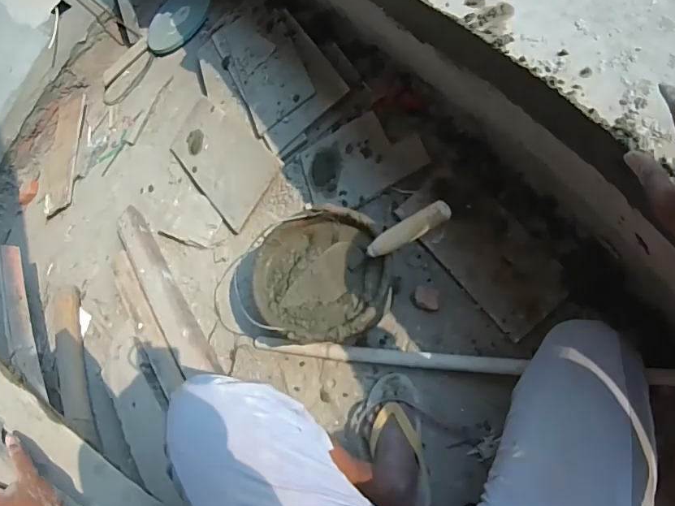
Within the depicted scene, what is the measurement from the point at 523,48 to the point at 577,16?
7.7 cm

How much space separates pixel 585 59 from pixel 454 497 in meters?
0.699

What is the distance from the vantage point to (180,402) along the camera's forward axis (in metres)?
0.454

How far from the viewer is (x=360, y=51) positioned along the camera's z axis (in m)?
1.147

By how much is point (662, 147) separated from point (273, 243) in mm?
654

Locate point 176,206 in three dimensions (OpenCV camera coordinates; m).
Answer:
(-0.420, -0.129, 1.252)

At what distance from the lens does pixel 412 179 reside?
940mm

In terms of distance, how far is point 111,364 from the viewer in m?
1.113

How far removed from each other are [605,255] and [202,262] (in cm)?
85.7

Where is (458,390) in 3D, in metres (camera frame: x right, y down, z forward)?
(0.201, 0.228, 0.793)

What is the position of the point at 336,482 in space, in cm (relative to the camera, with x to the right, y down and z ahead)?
(-0.6, 23.2, 47.2)

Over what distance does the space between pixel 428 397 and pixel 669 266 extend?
45.2 centimetres

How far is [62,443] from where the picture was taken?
0.489 metres

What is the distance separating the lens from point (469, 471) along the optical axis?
30.23 inches

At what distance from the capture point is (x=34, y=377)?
1.166m

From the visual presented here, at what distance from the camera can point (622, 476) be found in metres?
0.425

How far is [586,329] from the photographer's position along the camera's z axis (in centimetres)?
54.8
